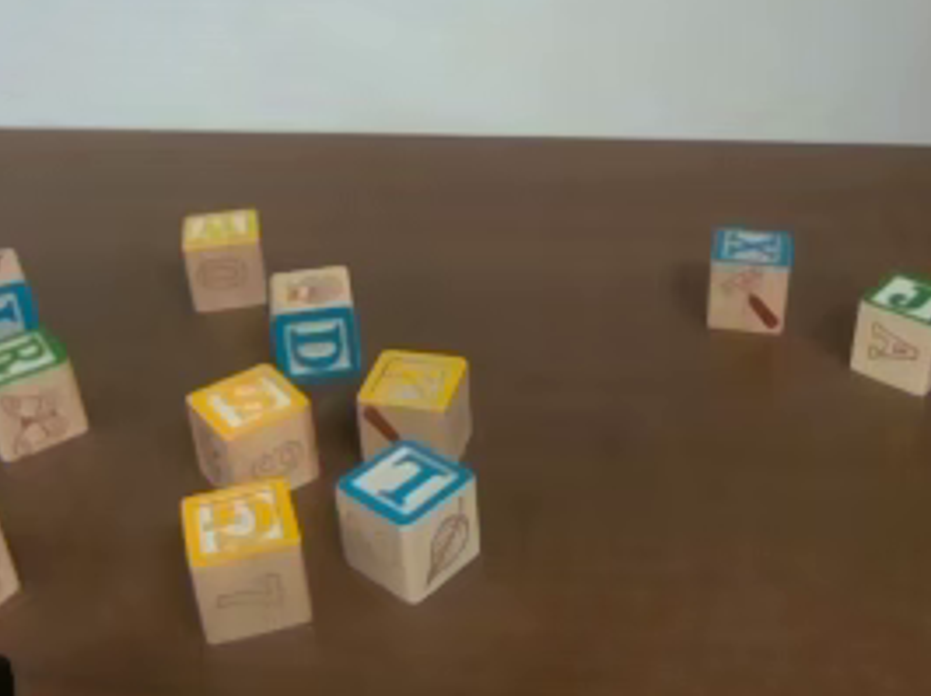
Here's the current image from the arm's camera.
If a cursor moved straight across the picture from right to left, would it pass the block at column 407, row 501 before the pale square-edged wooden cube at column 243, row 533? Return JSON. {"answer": "yes"}
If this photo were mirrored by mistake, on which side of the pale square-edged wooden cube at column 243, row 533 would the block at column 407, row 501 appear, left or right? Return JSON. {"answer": "left"}
